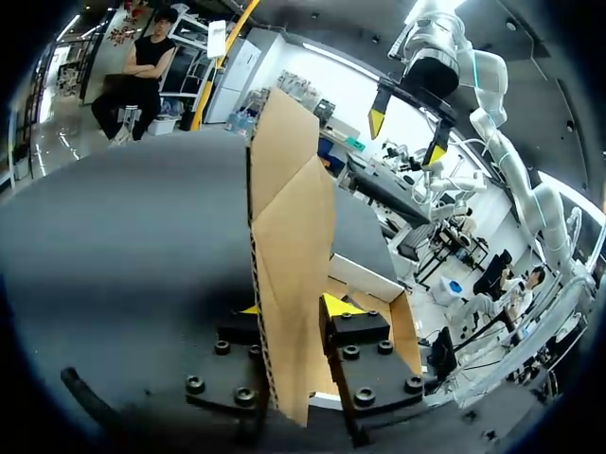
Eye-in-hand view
Question: How far are the surface at x=316, y=99 and the surface at x=350, y=126 from each other, in cm?
Answer: 103 cm

Question: Straight-line distance, the surface at x=460, y=152 to the surface at x=169, y=118, in cm?
Answer: 646 cm

Question: Depth to the surface at x=169, y=118, please. (in cm)
Answer: 216 cm

Question: how far is it the surface at x=168, y=281 to the surface at x=467, y=155
(in cm)
Answer: 622 cm

Question: camera to the surface at x=256, y=95 distance pls
(in cm)
Answer: 389 cm

Question: depth check: the surface at x=460, y=152 vs the surface at x=168, y=281, which is farther
Answer: The surface at x=460, y=152

